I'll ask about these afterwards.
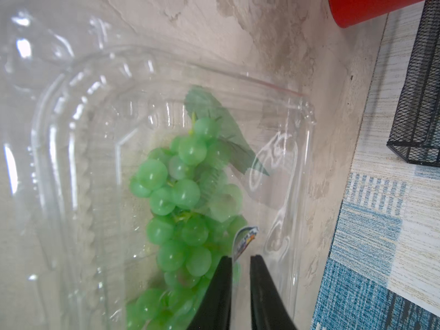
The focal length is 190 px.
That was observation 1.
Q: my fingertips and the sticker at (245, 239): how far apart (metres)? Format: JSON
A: {"estimate_m": 0.017}
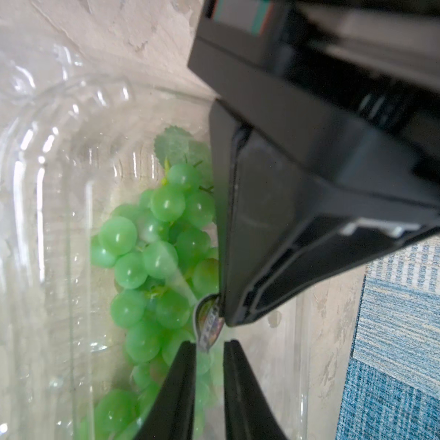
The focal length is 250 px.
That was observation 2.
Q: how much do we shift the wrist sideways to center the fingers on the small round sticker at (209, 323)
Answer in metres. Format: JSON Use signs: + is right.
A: {"right_m": -0.001}
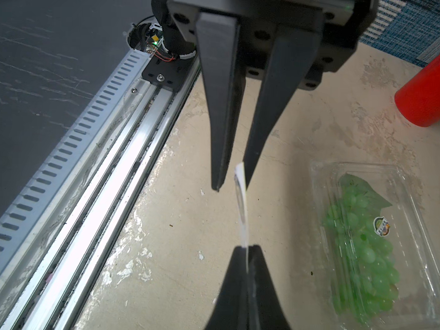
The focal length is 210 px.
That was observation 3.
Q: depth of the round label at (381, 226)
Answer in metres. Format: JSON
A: {"estimate_m": 0.264}
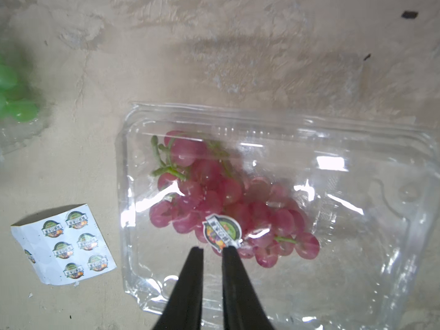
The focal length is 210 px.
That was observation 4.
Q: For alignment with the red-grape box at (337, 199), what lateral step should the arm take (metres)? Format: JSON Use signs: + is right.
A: {"right_m": 0.102}
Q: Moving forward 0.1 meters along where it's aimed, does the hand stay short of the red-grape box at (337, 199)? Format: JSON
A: {"estimate": false}
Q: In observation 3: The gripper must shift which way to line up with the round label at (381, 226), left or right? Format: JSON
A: {"estimate": "right"}
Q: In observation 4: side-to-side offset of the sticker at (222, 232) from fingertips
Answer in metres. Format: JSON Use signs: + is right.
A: {"right_m": 0.006}
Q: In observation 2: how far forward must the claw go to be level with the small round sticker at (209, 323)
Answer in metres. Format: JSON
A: {"estimate_m": 0.012}
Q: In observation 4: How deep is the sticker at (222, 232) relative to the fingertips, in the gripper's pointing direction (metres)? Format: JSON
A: {"estimate_m": 0.049}
